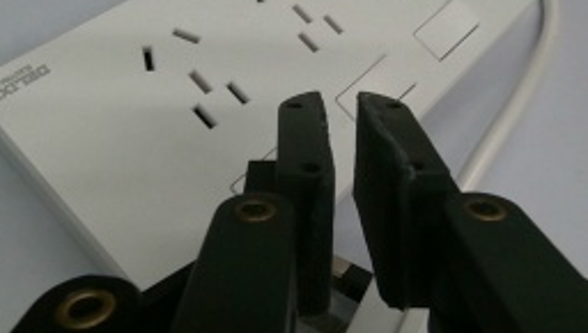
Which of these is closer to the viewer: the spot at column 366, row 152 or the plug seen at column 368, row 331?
The spot at column 366, row 152
